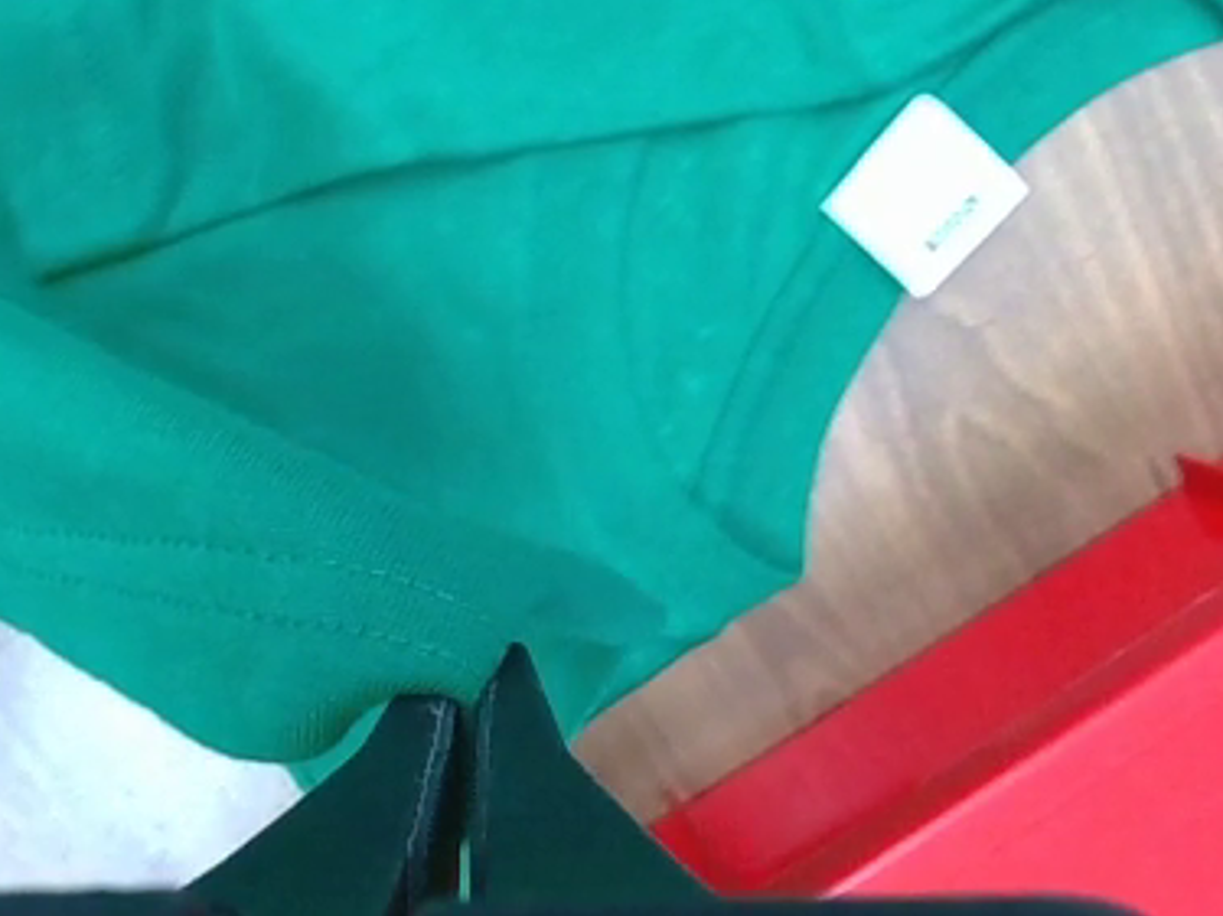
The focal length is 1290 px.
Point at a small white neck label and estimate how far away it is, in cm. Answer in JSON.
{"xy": [927, 190], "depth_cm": 27.3}
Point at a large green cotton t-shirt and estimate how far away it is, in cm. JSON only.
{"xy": [216, 174], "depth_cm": 24.9}
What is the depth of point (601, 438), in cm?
27.9
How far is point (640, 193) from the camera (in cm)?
26.7
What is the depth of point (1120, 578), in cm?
29.1
